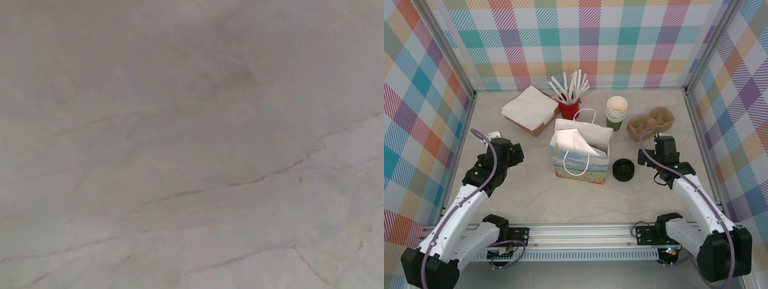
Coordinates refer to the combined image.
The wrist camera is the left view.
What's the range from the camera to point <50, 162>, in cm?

20.9

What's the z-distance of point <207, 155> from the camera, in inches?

8.5

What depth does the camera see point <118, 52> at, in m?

0.220

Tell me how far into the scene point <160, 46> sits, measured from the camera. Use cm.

22.2

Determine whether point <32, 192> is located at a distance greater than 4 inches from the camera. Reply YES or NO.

YES

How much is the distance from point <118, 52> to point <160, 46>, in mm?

16

